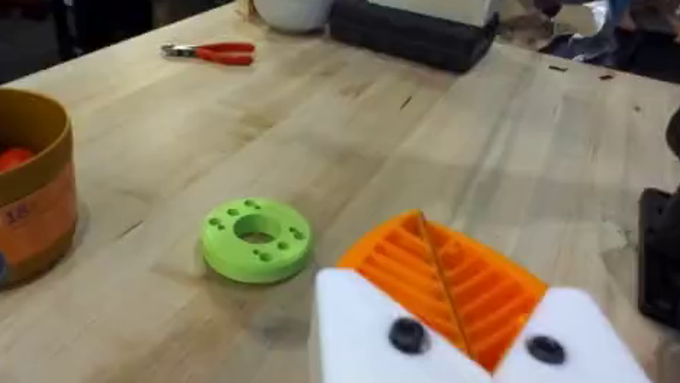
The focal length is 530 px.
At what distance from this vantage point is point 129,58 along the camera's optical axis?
0.721 meters

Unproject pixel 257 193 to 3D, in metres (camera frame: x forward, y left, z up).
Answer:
(0.491, 0.078, -0.002)

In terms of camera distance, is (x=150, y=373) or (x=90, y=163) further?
(x=90, y=163)

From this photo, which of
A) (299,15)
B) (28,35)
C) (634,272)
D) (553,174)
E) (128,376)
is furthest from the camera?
(28,35)

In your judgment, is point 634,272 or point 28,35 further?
point 28,35

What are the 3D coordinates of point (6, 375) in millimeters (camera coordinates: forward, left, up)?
(302, 204, -112)

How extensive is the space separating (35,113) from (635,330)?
489 millimetres

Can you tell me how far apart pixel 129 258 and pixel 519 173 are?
1.327ft

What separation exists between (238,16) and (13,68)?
2435 mm

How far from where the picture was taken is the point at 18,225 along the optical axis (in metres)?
0.332

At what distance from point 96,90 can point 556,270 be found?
54.3 cm

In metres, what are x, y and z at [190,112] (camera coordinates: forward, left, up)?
(0.611, 0.176, 0.093)

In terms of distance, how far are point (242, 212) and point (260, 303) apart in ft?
0.281

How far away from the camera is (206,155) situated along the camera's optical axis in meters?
0.536

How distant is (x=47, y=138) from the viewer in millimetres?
404

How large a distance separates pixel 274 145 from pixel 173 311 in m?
0.251

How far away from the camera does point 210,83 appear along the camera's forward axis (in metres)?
0.683

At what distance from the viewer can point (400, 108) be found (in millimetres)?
683

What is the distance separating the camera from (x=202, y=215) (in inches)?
17.86

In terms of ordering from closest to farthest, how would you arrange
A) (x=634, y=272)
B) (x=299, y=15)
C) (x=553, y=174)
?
(x=634, y=272) → (x=553, y=174) → (x=299, y=15)

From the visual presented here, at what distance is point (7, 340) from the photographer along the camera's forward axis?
0.323 metres

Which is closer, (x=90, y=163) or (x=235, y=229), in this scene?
(x=235, y=229)

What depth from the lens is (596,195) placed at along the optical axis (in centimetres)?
56.4
